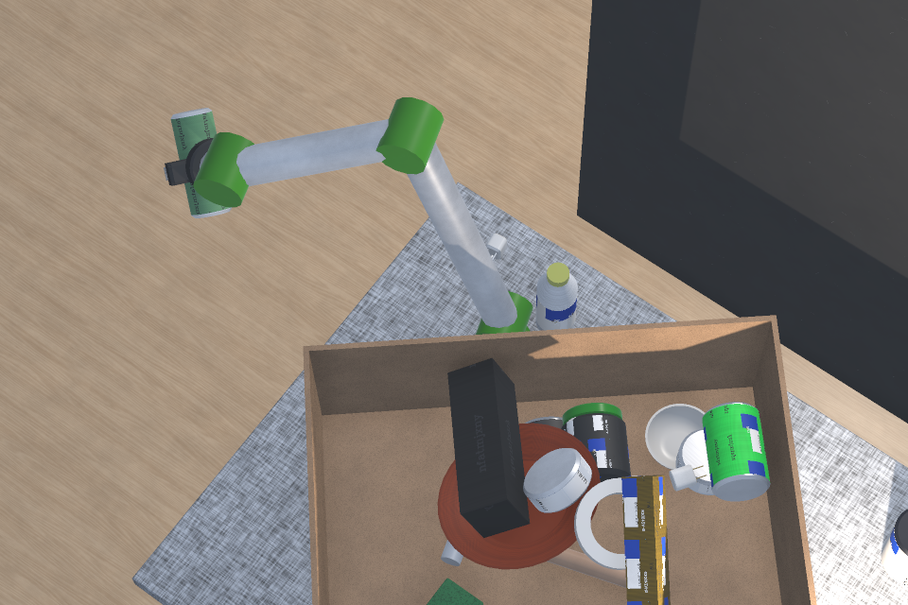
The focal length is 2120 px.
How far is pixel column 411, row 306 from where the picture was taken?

~2.94 m

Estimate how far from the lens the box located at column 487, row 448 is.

~2.65 m

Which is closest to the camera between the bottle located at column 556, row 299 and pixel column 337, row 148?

pixel column 337, row 148

